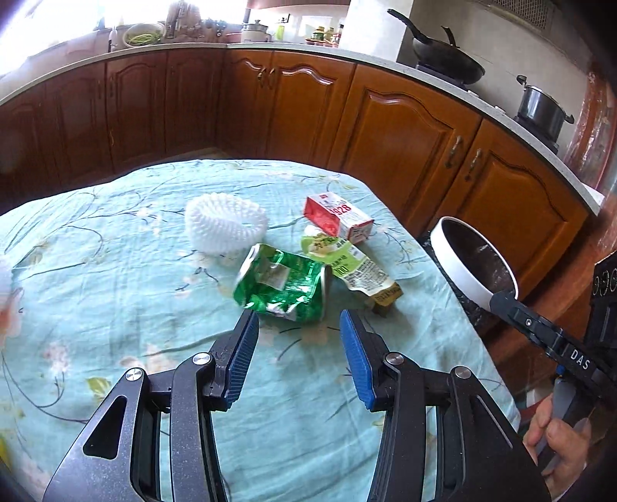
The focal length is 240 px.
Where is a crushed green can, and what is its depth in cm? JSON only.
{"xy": [277, 283], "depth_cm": 20.8}
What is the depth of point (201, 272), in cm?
22.6
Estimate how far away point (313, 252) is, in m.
0.251
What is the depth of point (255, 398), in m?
0.154
